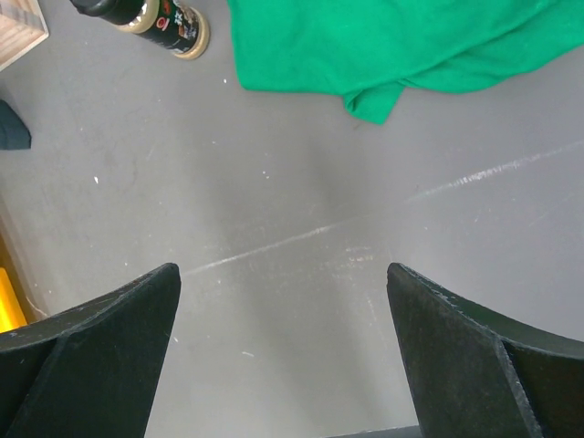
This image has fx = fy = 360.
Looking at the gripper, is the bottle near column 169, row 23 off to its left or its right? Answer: Left
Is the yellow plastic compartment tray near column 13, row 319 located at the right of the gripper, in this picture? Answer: No
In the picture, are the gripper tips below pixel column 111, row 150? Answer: Yes
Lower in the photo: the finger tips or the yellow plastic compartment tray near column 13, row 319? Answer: The yellow plastic compartment tray near column 13, row 319
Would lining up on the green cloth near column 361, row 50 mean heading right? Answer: Yes
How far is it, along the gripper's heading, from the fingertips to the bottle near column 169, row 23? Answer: About 19 cm
